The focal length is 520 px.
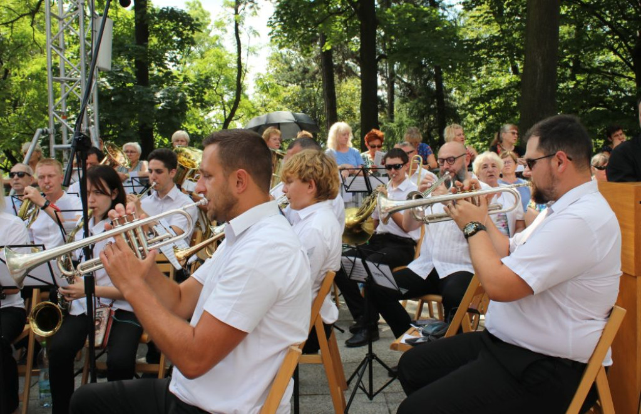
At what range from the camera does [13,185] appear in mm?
6113

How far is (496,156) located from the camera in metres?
5.32

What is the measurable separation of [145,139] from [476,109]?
996 centimetres

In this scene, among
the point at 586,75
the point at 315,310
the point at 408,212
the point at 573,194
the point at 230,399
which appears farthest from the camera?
the point at 586,75

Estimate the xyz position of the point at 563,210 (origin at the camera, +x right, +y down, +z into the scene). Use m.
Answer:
(1.08, 0.02, 2.29)

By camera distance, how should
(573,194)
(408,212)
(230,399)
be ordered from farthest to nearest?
(408,212) → (573,194) → (230,399)

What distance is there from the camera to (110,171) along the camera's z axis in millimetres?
3955

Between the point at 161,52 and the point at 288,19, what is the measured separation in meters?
3.64

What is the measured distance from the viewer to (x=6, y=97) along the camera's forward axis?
57.7 feet

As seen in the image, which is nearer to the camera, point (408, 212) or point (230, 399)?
point (230, 399)

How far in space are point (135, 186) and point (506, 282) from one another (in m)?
5.07

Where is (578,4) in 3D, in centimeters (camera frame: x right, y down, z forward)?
(681, -535, 1370)

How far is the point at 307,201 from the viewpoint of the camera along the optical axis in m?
3.72

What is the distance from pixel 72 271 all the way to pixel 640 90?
13.8m

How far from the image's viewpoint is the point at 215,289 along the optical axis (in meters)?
1.92

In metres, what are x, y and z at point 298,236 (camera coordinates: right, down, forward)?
(-0.14, 0.20, 3.48)

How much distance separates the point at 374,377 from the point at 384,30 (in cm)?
1167

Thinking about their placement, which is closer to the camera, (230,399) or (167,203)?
(230,399)

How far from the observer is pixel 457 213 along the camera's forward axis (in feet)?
8.75

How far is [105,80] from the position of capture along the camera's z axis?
498 inches

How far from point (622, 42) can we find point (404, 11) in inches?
239

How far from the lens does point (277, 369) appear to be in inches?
80.4

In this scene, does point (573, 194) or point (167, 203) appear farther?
point (167, 203)
